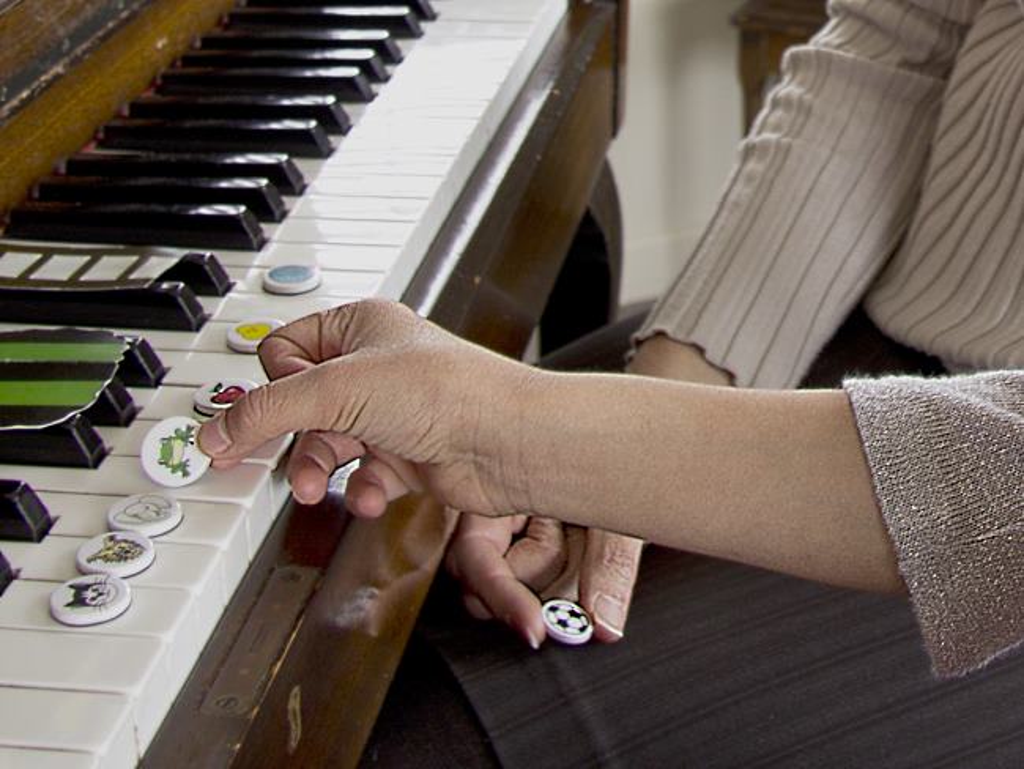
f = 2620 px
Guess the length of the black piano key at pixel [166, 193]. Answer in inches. 3.0
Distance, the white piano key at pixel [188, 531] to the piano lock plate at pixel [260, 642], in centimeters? 3.2
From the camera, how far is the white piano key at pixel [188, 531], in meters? 0.643
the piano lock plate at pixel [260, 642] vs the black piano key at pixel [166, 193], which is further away black piano key
